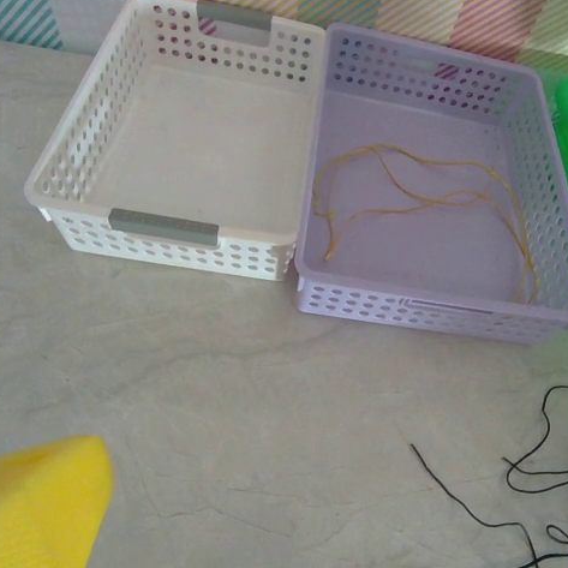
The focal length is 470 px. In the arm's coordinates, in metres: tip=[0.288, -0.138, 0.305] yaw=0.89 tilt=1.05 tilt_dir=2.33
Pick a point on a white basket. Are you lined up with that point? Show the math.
White basket: pixel (157, 232)
Going straight down, the gripper lands at: (254, 552)
Offset right in the image ≈ -0.097 m
Offset up in the image ≈ 0.204 m
Image right, in the arm's axes = (cos(yaw), sin(yaw)) = (cos(0.89), sin(0.89)) = (0.629, 0.777)
Image up, in the arm's axes = (-sin(yaw), cos(yaw)) = (-0.777, 0.629)
Move = offset right × image right + offset up × image up = -0.097 × (0.629, 0.777) + 0.204 × (-0.777, 0.629) = (-0.220, 0.053) m
New position = tip + move = (0.288, -0.138) + (-0.220, 0.053) = (0.068, -0.085) m
Distance to move = √((-0.220)² + 0.053²) = 0.226 m
Lined up (within 0.02 m)? 0.226 ≥ 0.02, so no
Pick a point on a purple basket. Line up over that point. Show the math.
Purple basket: pixel (446, 310)
Going straight down, the gripper lands at: (254, 552)
Offset right in the image ≈ 0.135 m
Offset up in the image ≈ 0.172 m
Image right, in the arm's axes = (cos(yaw), sin(yaw)) = (cos(0.89), sin(0.89)) = (0.629, 0.777)
Image up, in the arm's axes = (-sin(yaw), cos(yaw)) = (-0.777, 0.629)
Move = offset right × image right + offset up × image up = 0.135 × (0.629, 0.777) + 0.172 × (-0.777, 0.629) = (-0.049, 0.213) m
New position = tip + move = (0.288, -0.138) + (-0.049, 0.213) = (0.239, 0.075) m
Distance to move = √((-0.049)² + 0.213²) = 0.219 m
Lined up before the move (within 0.02 m)? 0.219 ≥ 0.02, so no
